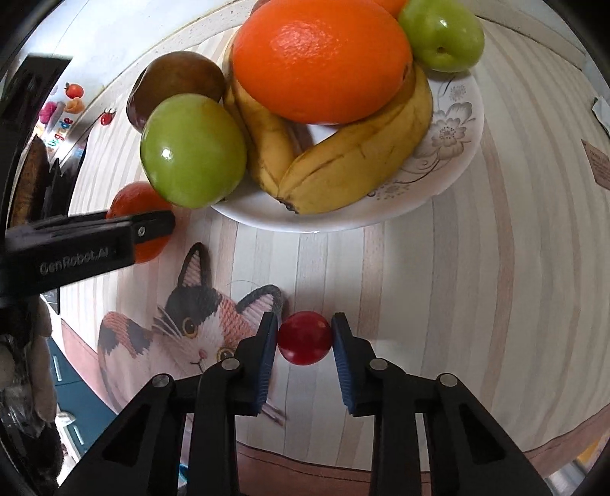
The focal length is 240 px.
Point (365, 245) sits 0.12 m from the camera.
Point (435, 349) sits 0.10 m from the camera.
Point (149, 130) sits 0.07 m from the camera.
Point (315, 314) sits 0.11 m from the camera.
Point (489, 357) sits 0.09 m from the camera.
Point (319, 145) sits 0.10 m from the camera.
